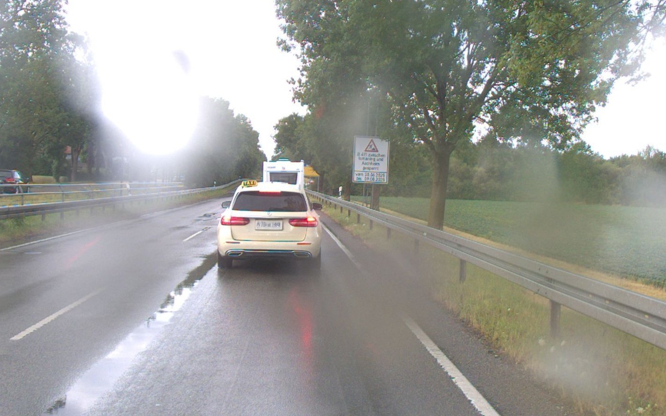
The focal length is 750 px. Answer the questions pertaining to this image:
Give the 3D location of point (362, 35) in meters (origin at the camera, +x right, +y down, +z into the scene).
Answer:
(1.01, -5.64, 25.69)

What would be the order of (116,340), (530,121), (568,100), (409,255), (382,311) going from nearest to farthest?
(116,340) < (382,311) < (409,255) < (530,121) < (568,100)

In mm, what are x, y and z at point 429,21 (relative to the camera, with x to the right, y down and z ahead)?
(3151, -5797, 24452)

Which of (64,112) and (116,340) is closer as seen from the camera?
(116,340)

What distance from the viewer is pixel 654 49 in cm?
1442

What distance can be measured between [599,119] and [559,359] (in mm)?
23772

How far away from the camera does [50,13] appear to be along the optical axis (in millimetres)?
57077

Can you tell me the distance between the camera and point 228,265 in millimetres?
12274

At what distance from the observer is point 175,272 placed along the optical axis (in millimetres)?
12777

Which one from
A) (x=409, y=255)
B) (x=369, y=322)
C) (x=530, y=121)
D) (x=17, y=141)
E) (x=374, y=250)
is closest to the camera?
(x=369, y=322)

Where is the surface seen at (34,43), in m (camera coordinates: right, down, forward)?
(-22.15, -11.63, 54.92)

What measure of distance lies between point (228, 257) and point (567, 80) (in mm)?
19371

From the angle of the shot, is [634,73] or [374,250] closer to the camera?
[634,73]

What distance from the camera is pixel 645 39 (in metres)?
15.2

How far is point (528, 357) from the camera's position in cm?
670

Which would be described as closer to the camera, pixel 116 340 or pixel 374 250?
pixel 116 340

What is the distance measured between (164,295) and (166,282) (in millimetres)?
1486

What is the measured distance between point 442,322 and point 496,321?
1.94ft

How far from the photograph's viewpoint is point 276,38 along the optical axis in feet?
98.0

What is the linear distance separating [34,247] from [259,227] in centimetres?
712

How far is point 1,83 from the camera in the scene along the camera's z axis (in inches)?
2067

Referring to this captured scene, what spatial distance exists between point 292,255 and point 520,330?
218 inches

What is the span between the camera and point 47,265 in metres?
13.4
